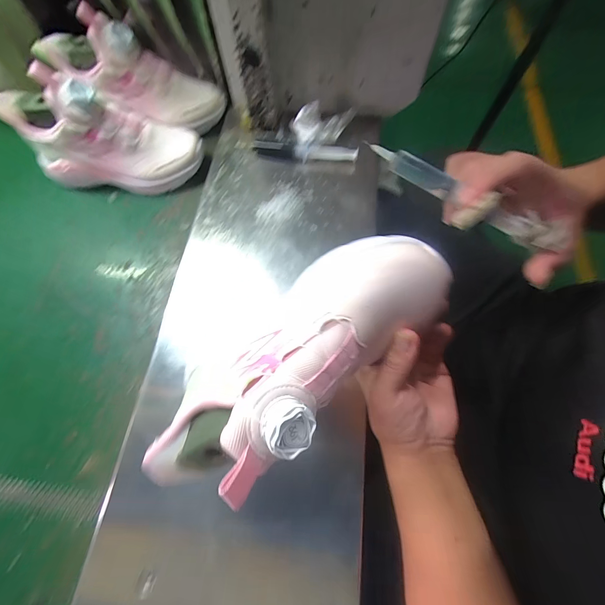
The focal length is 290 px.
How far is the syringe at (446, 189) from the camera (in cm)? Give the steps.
Edge pixels: (366, 142), (569, 235)
Physical size across the view ≈ 17.2 cm
Apparent size = √((569 − 366)² + (235 − 142)²) = 223 px
Depth = focal length × physical size / apparent size = 290 × 17.2 / 223 = 22.4 cm
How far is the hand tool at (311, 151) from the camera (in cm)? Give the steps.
Edge pixels: (253, 149), (357, 158)
Physical size across the view ≈ 14.8 cm
Apparent size = √((357 − 253)² + (158 − 149)²) = 104 px
Depth = focal length × physical size / apparent size = 290 × 14.8 / 104 = 41.3 cm
